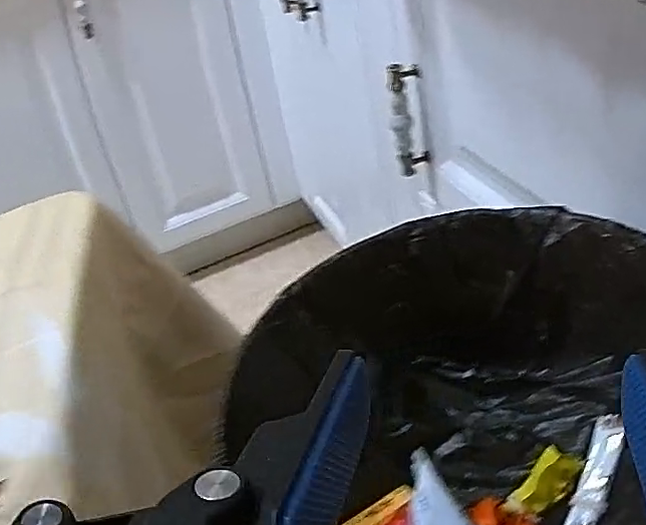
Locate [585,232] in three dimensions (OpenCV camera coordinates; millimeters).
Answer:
(156, -17, 346)

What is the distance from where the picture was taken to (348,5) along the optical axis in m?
0.663

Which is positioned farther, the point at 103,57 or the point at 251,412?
the point at 103,57

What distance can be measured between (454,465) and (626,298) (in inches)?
5.95

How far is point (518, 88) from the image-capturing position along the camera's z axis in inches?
16.34

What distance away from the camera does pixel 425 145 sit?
1.958 feet

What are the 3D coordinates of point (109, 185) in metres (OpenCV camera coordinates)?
(-0.426, -0.139, 1.162)

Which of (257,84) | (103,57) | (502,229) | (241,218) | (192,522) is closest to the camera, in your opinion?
(192,522)

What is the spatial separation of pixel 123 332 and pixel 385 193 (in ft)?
1.705

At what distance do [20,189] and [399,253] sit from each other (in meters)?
0.958

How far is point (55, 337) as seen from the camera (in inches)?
10.03

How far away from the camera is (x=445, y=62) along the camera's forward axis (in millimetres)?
503

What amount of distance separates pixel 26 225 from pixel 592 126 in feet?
1.165

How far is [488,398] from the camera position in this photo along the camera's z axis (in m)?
0.398

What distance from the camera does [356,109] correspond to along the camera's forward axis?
30.25 inches

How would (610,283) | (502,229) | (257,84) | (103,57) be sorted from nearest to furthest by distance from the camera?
(610,283) → (502,229) → (103,57) → (257,84)

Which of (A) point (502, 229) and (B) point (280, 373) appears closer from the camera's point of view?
(B) point (280, 373)

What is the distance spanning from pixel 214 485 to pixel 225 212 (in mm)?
1235

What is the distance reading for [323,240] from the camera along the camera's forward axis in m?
1.332

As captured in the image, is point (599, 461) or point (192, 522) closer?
point (192, 522)

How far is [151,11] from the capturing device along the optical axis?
101.0 cm

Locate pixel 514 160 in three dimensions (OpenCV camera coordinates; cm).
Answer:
(14.8, -8.0, 46.1)

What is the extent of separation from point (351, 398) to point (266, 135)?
1159mm
